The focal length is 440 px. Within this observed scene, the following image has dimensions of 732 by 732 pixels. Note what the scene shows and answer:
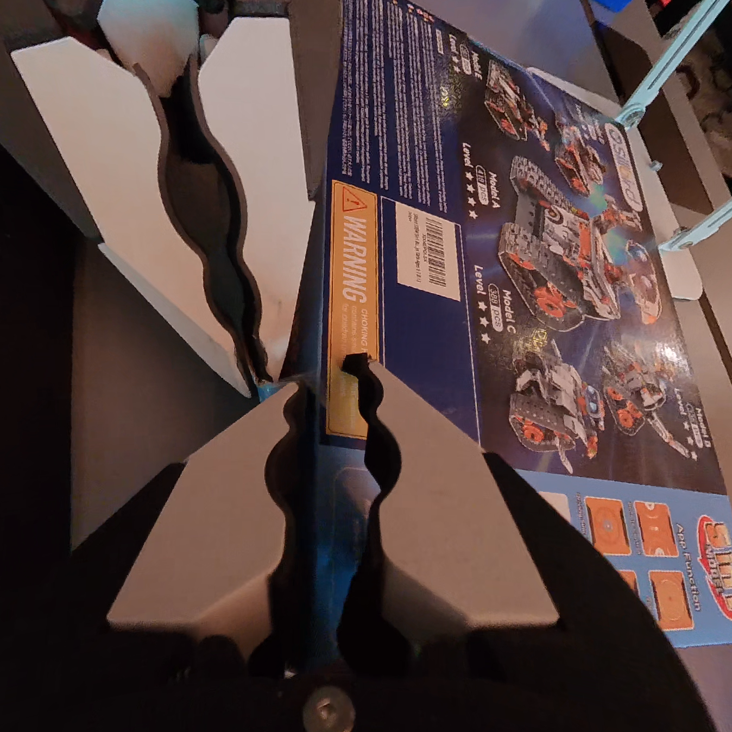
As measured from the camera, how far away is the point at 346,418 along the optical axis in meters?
0.139

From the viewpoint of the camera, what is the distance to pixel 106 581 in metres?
0.061

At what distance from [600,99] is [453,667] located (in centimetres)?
57.5

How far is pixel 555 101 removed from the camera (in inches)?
11.32

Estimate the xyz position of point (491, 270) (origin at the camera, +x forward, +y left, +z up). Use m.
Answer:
(0.201, -0.053, 0.039)

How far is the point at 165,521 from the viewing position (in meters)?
0.073

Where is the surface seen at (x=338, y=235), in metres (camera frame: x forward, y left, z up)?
(0.167, 0.012, 0.046)

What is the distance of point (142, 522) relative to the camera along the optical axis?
0.072m

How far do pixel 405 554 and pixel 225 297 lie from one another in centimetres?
16.3

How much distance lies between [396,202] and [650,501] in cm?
16.6

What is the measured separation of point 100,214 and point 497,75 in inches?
9.35

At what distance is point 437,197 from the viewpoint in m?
0.201

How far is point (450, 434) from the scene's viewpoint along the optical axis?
4.01 inches

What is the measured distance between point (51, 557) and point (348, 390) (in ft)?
0.351

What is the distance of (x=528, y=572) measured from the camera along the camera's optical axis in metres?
0.069

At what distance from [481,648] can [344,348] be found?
10.4 cm

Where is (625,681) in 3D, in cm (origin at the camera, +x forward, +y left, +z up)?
(5.5, -3.3, -4.1)

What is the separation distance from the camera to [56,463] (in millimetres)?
136
